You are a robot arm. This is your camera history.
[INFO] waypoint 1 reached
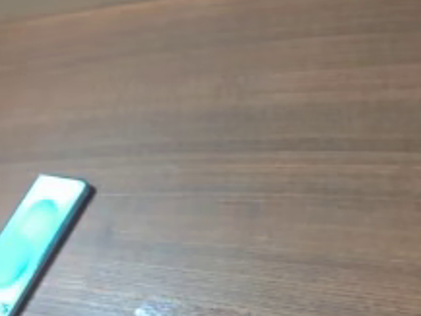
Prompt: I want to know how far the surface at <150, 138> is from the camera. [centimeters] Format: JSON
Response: {"result_cm": 58.7}

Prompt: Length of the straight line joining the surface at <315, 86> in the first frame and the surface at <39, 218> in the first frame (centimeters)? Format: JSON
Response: {"result_cm": 27.2}

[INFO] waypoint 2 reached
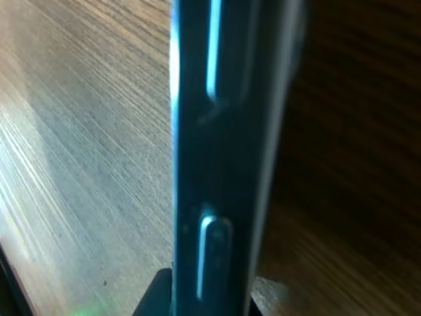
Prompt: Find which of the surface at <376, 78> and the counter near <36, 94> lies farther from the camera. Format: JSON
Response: {"result": "counter near <36, 94>"}

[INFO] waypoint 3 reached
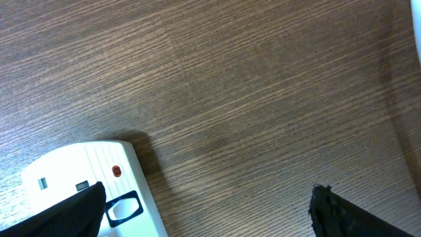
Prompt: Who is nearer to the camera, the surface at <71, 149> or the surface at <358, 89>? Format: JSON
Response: {"result": "surface at <71, 149>"}

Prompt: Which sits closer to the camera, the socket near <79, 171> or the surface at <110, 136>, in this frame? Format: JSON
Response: {"result": "socket near <79, 171>"}

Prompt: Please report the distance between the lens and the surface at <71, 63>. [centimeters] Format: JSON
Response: {"result_cm": 16.4}

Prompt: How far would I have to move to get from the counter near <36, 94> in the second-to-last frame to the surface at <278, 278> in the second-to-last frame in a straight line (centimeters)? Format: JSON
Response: {"result_cm": 18.3}

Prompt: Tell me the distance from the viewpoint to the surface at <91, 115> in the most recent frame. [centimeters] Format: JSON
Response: {"result_cm": 16.0}

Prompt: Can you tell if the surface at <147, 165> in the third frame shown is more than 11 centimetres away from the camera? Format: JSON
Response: {"result": true}

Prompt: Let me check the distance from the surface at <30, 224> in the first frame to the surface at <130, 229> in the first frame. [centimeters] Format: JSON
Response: {"result_cm": 10.8}

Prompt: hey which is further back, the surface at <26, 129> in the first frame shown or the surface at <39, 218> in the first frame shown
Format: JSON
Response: {"result": "surface at <26, 129> in the first frame shown"}

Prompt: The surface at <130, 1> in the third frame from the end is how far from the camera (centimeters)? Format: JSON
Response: {"result_cm": 75.3}

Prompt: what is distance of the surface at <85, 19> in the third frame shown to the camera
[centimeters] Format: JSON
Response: {"result_cm": 16.8}

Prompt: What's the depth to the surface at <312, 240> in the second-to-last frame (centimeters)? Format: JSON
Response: {"result_cm": 10.2}

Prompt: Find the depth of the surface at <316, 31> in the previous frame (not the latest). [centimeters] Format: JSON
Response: {"result_cm": 8.5}

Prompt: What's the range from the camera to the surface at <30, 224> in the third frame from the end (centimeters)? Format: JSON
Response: {"result_cm": 56.9}

